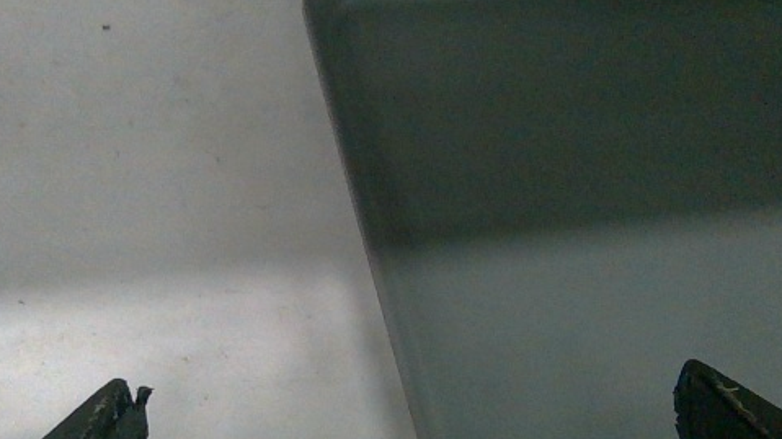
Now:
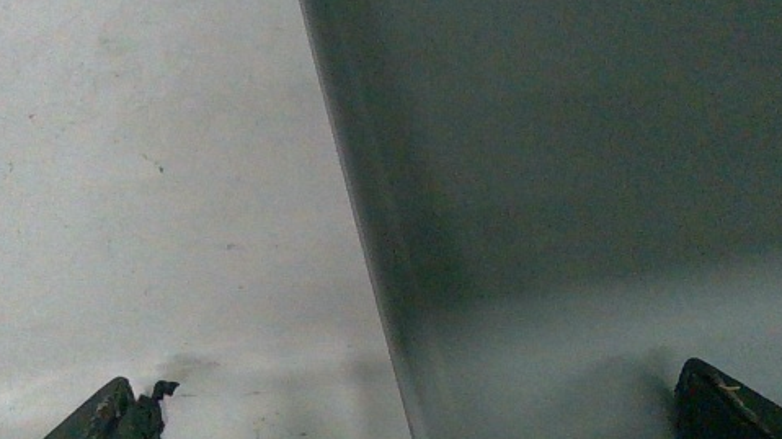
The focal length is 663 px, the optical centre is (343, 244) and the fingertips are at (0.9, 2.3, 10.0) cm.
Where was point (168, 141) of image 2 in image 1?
[223, 142]
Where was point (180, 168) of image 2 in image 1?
[231, 159]
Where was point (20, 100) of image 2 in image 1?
[121, 113]
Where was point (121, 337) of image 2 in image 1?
[192, 255]
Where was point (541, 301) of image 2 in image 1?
[467, 248]
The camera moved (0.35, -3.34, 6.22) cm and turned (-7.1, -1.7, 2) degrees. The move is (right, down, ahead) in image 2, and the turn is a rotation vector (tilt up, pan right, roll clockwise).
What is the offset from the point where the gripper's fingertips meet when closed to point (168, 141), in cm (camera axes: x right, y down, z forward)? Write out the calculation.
In image 1: (223, 142)
Lens distortion: small
Corrected for the turn = (223, 142) rotated by (7.1, 1.7, -2) degrees = (235, 61)
Shift in y = 61 − 141 = -80 px
Pixels from centre = 61 − 244 = -183 px
Depth = (focal length × move down − pixels from centre × move ahead) / shift = (663 × (-3.34) − (-183) × 6.22) / (-80) = (-2214.42 − (-1138.26)) / (-80) = -1076.16 / (-80) = 13.5 cm
Right of the camera = (x − centre x) × depth / focal length = (168 − 343) × 13.5 / 663 = -3.6 cm
Down from the camera = (y − centre y) × depth / focal length = (141 − 244) × 13.5 / 663 = -2.1 cm
Offset = (right, down, depth) − fingertips = (-3.6, -2.1, 13.5) − (0.9, 2.3, 10.0) = (-4.5, -4.4, 3.5) cm
Between the fingers? no
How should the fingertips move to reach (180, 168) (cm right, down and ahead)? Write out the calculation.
In image 1: (231, 159)
Lens distortion: small
Corrected for the turn = (231, 159) rotated by (7.1, 1.7, -2) degrees = (244, 78)
Shift in y = 78 − 168 = -90 px
Pixels from centre = 78 − 244 = -166 px
Depth = (focal length × move down − pixels from centre × move ahead) / shift = (663 × (-3.34) − (-166) × 6.22) / (-90) = (-2214.42 − (-1032.52)) / (-90) = -1181.9 / (-90) = 13.1 cm
Right of the camera = (x − centre x) × depth / focal length = (180 − 343) × 13.1 / 663 = -3.2 cm
Down from the camera = (y − centre y) × depth / focal length = (168 − 244) × 13.1 / 663 = -1.5 cm
Offset = (right, down, depth) − fingertips = (-3.2, -1.5, 13.1) − (0.9, 2.3, 10.0) = (-4.1, -3.8, 3.1) cm
Between the fingers? no
